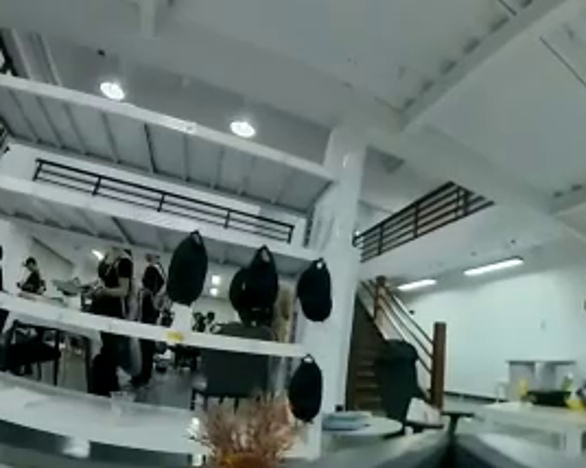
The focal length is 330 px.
- the spot at (569, 401) depth estimate: 115 centimeters
- further back: the spot at (541, 237) or the spot at (453, 193): The spot at (453, 193)
- nearer of the spot at (580, 202) and the spot at (462, 57): The spot at (462, 57)
- the spot at (263, 204) depth: 221 centimeters
